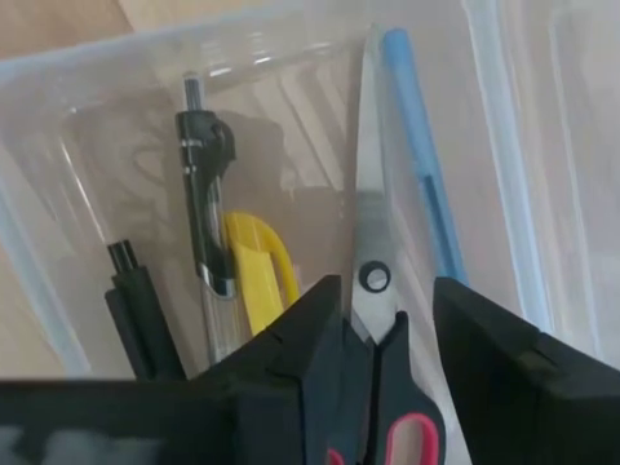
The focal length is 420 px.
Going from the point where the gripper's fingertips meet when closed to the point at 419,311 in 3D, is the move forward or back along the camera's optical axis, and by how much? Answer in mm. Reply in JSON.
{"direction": "forward", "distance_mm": 44}

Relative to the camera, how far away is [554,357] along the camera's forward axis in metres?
0.06

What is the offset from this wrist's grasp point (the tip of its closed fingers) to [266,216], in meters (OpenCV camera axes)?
(-0.033, -0.024, 0.029)

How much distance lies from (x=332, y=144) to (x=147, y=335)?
0.269ft

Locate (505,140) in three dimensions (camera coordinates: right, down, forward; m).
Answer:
(0.072, -0.034, 0.147)

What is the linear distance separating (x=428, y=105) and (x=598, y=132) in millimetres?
73

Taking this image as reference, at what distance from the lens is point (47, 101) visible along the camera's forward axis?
4.78 inches

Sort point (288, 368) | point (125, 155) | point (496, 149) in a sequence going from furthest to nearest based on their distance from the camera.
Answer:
point (496, 149) → point (125, 155) → point (288, 368)

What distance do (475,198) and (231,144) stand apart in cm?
8.8

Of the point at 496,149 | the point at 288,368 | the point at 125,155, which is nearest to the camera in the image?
the point at 288,368

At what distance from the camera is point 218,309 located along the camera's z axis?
0.13 m

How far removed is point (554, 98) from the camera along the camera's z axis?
0.15 metres

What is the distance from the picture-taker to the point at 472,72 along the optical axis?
14.1cm

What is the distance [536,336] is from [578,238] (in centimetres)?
11.4

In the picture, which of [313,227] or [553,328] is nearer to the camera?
[313,227]

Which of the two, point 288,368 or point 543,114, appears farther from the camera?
point 543,114

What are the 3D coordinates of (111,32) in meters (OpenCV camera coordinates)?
(-0.055, -0.056, 0.121)

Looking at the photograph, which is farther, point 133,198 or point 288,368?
point 133,198

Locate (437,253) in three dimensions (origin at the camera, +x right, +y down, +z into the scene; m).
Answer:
(0.047, 0.008, 0.150)

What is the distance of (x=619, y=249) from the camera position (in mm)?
164

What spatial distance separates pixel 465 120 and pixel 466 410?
10.0 cm

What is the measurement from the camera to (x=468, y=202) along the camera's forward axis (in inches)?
5.85

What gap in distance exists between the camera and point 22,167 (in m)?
0.12

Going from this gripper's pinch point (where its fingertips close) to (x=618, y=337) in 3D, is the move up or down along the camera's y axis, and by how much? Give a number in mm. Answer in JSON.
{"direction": "down", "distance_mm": 28}

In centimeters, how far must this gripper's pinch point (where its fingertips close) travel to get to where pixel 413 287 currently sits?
4.6

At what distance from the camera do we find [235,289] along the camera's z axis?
129mm
